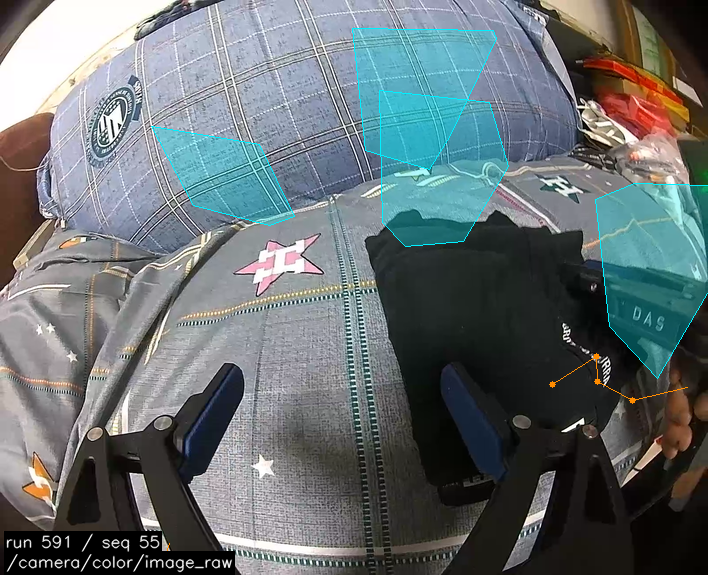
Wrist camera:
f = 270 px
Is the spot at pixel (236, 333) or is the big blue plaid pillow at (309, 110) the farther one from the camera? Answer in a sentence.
The farther one is the big blue plaid pillow at (309, 110).
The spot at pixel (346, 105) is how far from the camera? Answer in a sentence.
The spot at pixel (346, 105) sits about 360 mm away.
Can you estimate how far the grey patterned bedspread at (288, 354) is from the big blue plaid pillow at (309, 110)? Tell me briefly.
Roughly 361 mm.
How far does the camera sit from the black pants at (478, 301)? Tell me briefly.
142 mm.
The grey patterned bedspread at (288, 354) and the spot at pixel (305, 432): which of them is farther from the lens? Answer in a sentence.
The grey patterned bedspread at (288, 354) lies farther out.
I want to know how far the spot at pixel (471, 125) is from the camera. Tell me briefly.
392 mm from the camera.
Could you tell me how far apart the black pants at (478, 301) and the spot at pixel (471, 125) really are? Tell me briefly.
Straight line: 428 mm.
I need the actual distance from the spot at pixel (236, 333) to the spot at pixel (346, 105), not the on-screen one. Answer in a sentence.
The distance is about 370 mm.
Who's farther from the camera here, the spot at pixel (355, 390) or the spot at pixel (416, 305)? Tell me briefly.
The spot at pixel (355, 390).
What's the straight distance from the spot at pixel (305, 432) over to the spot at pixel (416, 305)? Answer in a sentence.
I'd say 108 mm.
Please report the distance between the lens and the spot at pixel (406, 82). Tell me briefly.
Somewhere near 352 mm.
